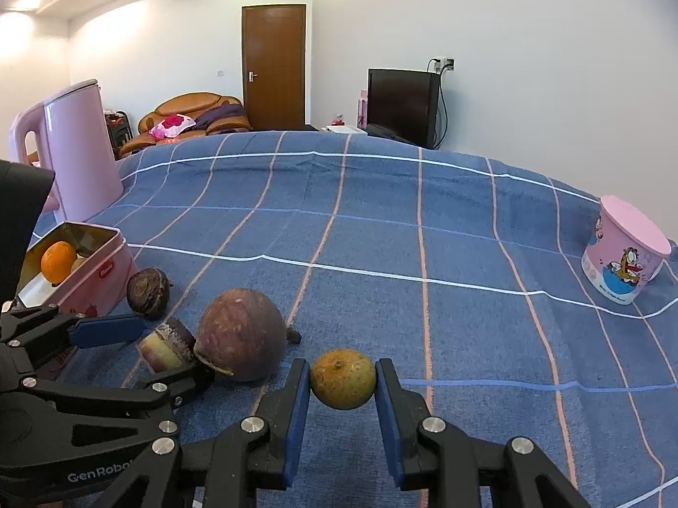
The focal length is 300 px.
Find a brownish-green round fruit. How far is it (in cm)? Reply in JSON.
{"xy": [342, 377], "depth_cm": 10.6}
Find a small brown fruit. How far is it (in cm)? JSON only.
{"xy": [166, 349], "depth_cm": 13.6}
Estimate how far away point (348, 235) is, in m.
0.274
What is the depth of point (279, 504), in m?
0.107
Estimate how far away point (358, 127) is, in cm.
214.0
